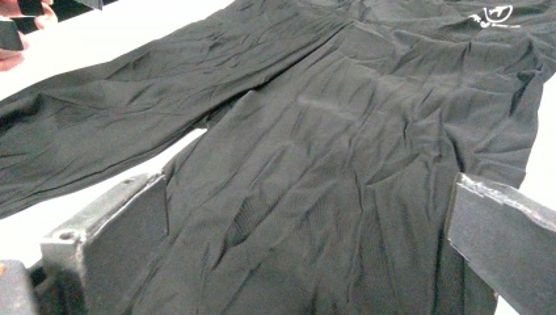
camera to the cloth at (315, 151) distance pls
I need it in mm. Approx. 191 millimetres.
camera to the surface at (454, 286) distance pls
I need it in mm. Approx. 127 millimetres.
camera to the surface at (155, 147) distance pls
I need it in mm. Approx. 218 millimetres.
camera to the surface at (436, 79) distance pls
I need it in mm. Approx. 226 millimetres.
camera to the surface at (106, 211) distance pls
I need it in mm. Approx. 63 millimetres.
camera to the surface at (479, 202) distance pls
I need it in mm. Approx. 75 millimetres.
